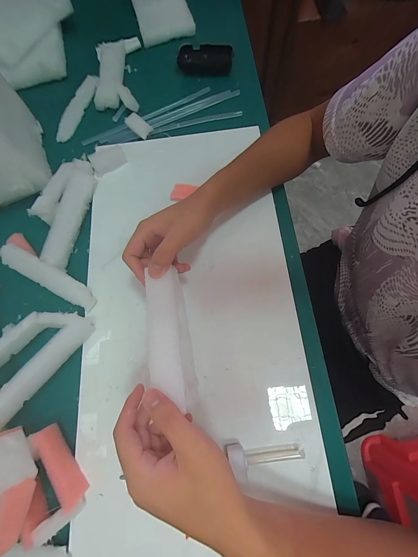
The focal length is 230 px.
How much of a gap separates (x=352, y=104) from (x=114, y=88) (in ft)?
1.401

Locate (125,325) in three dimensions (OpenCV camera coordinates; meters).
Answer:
(-0.119, 0.067, 0.333)

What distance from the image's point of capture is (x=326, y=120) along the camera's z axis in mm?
306

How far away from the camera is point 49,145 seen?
44.6 cm

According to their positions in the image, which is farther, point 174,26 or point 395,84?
point 174,26

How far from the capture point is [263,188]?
0.358m

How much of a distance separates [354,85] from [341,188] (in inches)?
44.51

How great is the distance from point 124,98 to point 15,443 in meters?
0.568

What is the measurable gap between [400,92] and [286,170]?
0.500 ft

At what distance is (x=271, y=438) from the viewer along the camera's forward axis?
0.920 ft

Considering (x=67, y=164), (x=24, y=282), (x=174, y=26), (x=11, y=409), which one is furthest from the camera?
(x=174, y=26)

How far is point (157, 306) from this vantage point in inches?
13.26

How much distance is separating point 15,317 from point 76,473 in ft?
0.775

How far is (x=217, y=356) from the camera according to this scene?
0.314 metres

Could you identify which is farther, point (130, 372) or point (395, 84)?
point (130, 372)

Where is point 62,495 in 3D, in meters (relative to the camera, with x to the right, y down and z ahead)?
(-0.159, 0.235, 0.254)

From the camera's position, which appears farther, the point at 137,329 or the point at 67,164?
the point at 67,164

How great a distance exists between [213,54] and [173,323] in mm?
551

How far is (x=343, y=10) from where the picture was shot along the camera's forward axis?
0.780m

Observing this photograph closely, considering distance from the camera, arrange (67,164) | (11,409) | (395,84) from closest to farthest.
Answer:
(395,84) → (11,409) → (67,164)

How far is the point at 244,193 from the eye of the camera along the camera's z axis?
13.30 inches

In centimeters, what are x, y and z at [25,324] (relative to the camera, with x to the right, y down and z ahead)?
(-24.7, 6.2, 31.5)

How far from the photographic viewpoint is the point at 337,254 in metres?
0.481
